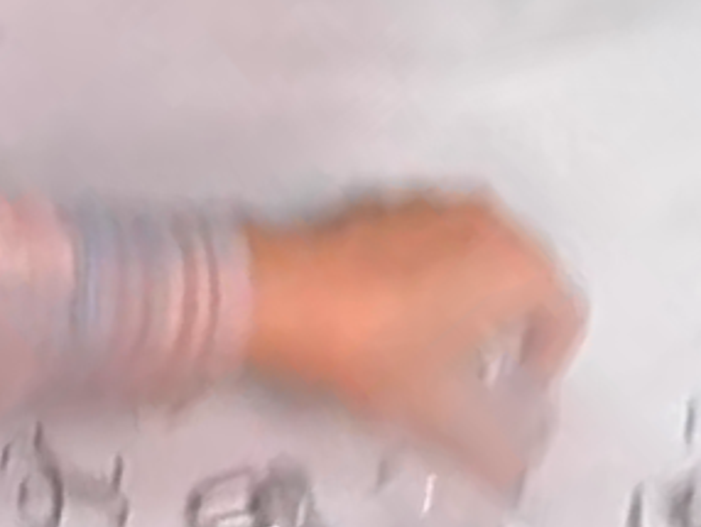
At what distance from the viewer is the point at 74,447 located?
47.5 cm

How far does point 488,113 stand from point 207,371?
194mm

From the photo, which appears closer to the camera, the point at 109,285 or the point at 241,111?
the point at 109,285

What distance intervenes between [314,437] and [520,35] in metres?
0.18

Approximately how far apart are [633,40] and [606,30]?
1.1 centimetres

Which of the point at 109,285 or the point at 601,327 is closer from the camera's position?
the point at 109,285

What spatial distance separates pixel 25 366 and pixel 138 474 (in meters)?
0.11

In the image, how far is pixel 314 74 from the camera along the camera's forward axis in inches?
21.36

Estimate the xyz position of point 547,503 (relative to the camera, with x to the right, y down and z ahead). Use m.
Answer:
(0.063, 0.078, 0.493)

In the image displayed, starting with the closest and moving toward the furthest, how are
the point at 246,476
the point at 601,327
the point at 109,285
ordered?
the point at 109,285
the point at 246,476
the point at 601,327

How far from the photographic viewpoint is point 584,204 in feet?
1.75

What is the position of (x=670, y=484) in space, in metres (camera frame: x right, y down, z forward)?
(0.103, 0.071, 0.497)

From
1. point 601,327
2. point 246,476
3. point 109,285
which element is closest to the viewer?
point 109,285

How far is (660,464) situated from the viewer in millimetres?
500

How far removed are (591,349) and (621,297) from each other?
2.3cm

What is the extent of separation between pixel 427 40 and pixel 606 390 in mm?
146

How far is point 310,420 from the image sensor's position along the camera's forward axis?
1.606ft

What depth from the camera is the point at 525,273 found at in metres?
0.45

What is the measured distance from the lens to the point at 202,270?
15.33 inches

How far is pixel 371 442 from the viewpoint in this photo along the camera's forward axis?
48.9cm

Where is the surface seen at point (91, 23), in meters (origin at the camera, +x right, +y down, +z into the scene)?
(-0.098, -0.091, 0.537)

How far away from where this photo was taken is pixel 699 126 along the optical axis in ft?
1.82
